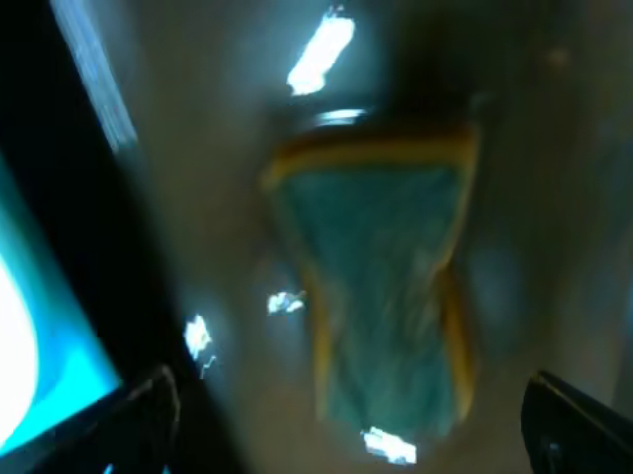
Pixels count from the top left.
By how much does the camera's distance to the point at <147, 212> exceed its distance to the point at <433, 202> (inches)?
1.6 inches

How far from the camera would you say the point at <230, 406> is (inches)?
6.9 inches

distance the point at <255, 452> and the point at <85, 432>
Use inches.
5.2 inches

